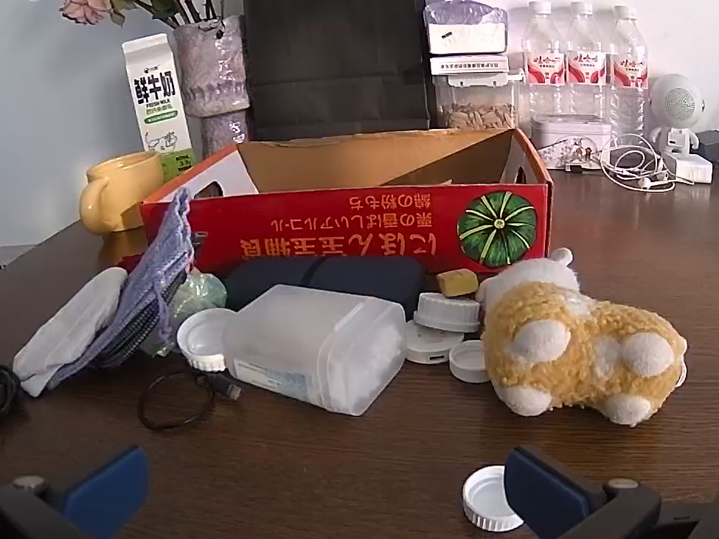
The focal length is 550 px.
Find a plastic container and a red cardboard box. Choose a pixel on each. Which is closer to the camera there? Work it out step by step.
Plastic container: at (320, 349), depth ≈ 26.5 cm
Red cardboard box: at (364, 231), depth ≈ 40.3 cm
Depths: 26.5 < 40.3
Closer: plastic container
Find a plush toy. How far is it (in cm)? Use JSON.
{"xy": [578, 352], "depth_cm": 23.1}
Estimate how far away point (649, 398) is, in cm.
22.2
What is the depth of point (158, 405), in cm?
30.6
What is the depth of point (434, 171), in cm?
58.8
